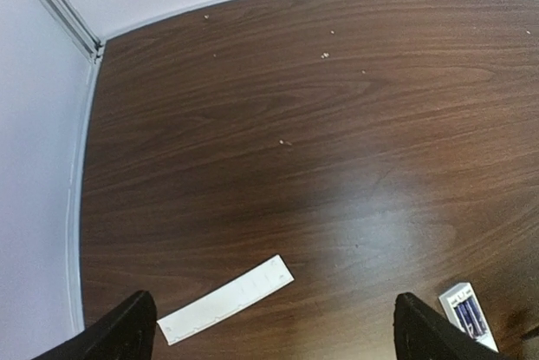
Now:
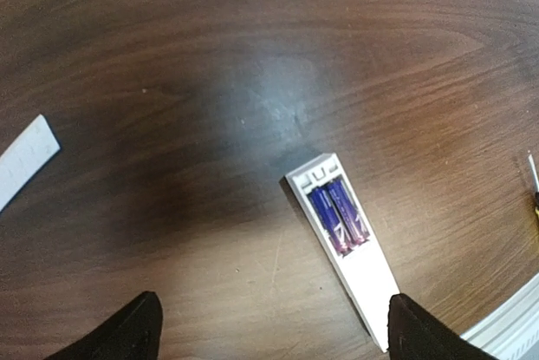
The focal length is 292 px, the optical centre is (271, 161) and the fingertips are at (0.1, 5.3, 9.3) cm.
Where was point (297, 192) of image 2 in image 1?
[448, 306]
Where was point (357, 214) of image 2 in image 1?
[480, 318]
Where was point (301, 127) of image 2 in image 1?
[448, 267]
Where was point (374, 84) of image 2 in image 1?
[489, 235]
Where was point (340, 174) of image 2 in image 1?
[472, 295]
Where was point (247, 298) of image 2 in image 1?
out of view
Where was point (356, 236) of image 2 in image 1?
[479, 330]
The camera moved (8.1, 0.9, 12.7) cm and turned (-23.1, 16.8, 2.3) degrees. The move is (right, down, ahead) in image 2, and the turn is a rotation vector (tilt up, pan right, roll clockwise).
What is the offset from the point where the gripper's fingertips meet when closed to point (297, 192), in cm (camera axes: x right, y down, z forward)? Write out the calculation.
Same point in image 1: (448, 306)
Lens distortion: too large to triangulate
Depth ≈ 16.7 cm
Right of the camera = (x - centre x) · depth / focal length = (297 - 271) · 16.7 / 292 = 1.5 cm
Down from the camera = (y - centre y) · depth / focal length = (192 - 161) · 16.7 / 292 = 1.8 cm
Offset = (right, down, depth) - fingertips = (1.5, 1.8, 16.7) - (0.1, 5.3, 9.3) = (1.4, -3.5, 7.4) cm
If I closed now, would that point be between the fingertips? no
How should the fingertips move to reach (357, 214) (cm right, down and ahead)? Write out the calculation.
Same point in image 1: (480, 318)
Lens distortion: too large to triangulate
Depth ≈ 16.8 cm
Right of the camera ≈ 5.2 cm
Down from the camera ≈ 3.2 cm
Offset = (right, down, depth) - fingertips = (5.2, 3.2, 16.8) - (0.1, 5.3, 9.3) = (5.1, -2.1, 7.5) cm
If I closed now, would that point be between the fingertips? no
